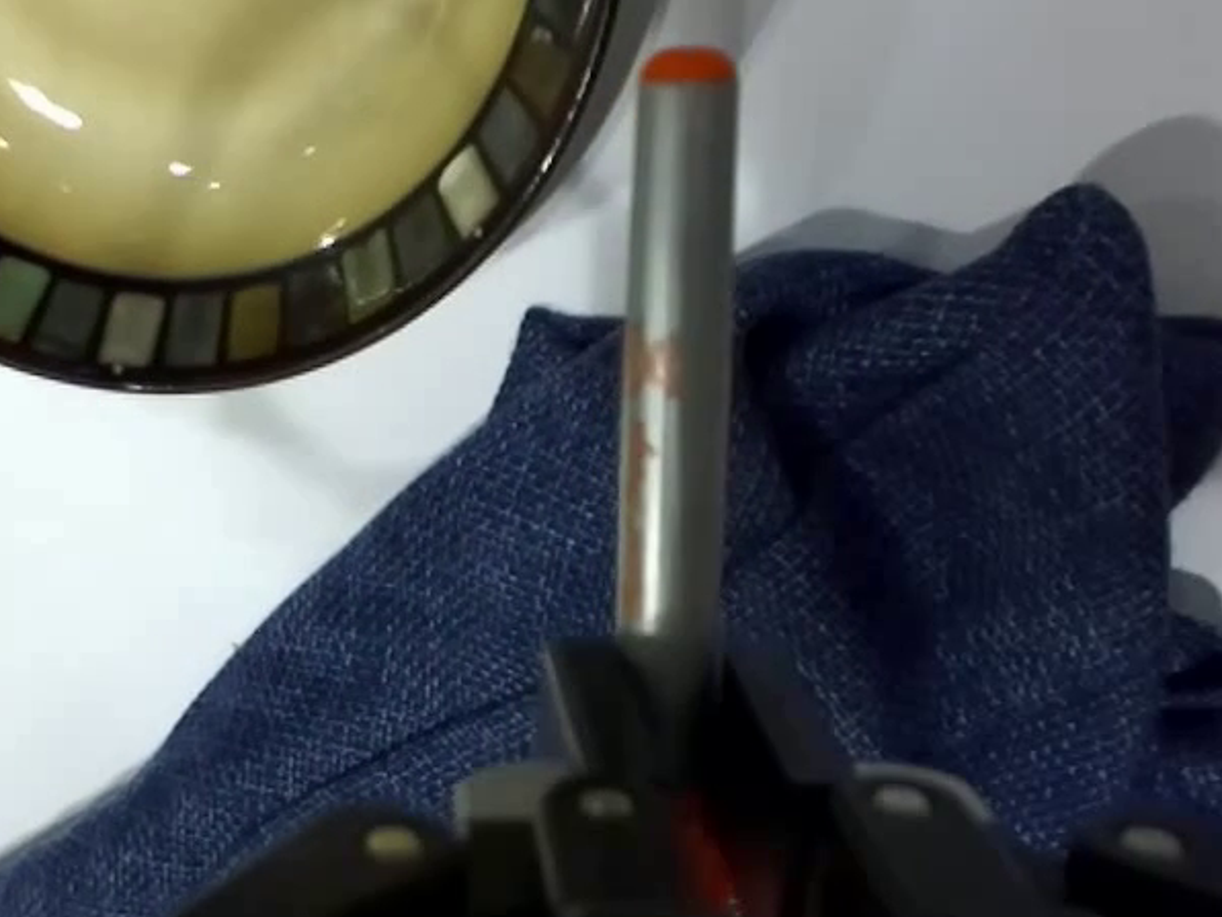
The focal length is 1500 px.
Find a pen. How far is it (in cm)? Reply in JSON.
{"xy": [681, 347], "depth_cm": 15.1}
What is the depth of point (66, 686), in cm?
46.7
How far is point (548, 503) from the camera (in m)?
0.358
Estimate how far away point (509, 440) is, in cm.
35.9
